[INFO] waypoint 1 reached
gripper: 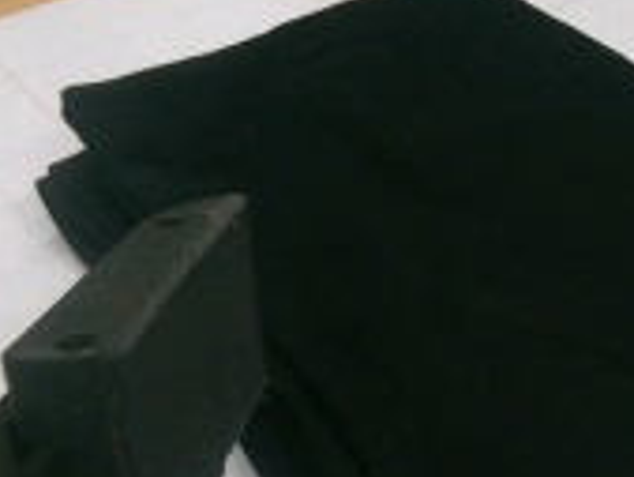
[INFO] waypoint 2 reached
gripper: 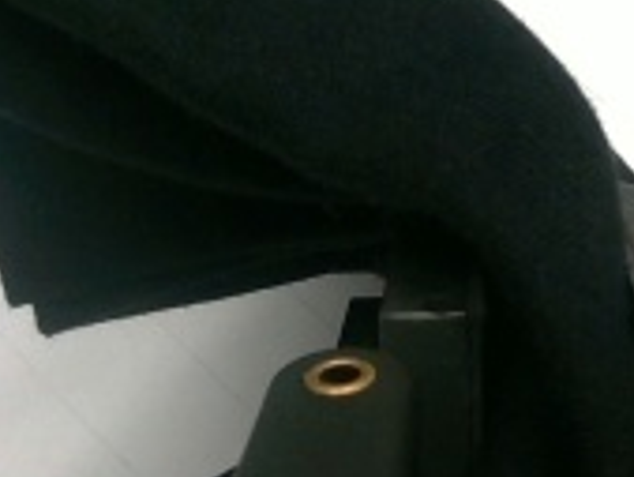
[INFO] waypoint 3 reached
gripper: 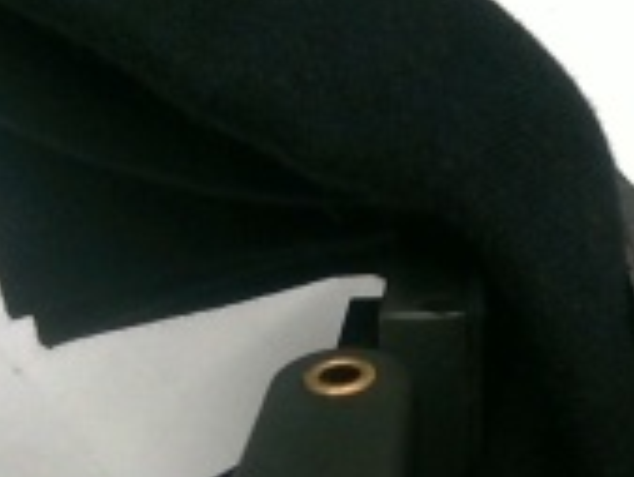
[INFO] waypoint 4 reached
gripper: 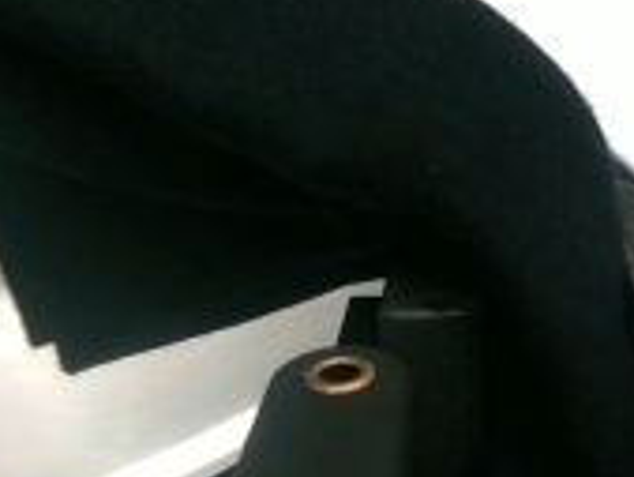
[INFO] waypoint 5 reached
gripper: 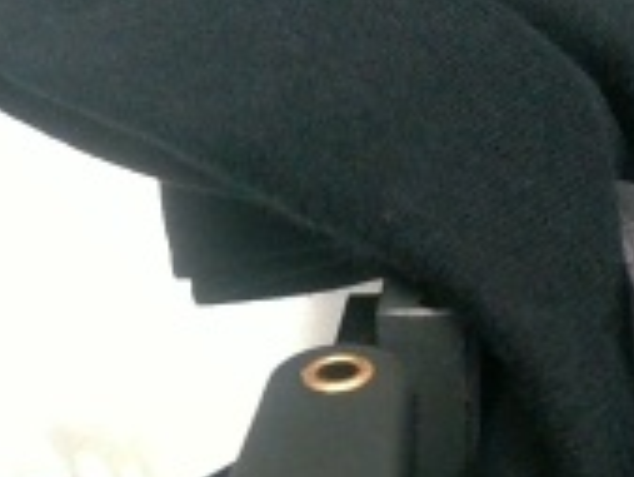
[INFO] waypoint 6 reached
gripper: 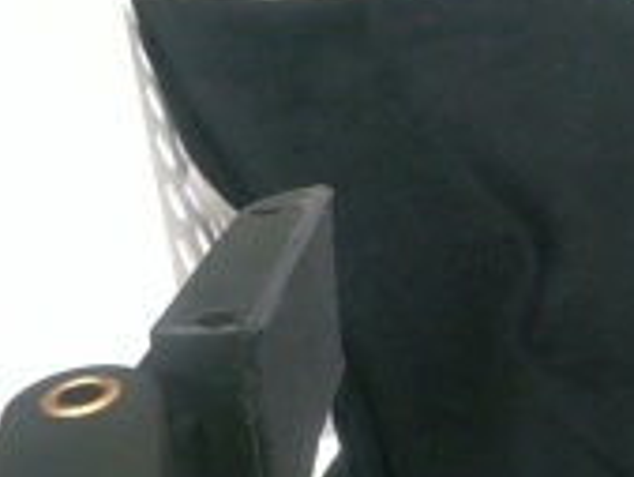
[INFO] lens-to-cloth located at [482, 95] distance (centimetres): 21.2
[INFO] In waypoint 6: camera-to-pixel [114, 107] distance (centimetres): 27.7
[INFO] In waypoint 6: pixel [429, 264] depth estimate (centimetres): 18.5
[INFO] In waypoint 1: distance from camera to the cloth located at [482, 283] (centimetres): 18.9
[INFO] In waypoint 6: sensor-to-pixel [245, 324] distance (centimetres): 8.1
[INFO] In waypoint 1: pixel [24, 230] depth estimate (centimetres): 25.8
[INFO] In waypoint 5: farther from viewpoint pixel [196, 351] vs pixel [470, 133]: pixel [196, 351]
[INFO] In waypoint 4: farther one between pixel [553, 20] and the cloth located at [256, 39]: pixel [553, 20]
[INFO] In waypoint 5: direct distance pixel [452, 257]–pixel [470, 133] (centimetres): 1.4
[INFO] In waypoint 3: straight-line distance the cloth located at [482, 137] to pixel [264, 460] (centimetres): 4.0
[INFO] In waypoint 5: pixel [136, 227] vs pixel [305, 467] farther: pixel [136, 227]
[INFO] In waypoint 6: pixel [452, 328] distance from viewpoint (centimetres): 17.7
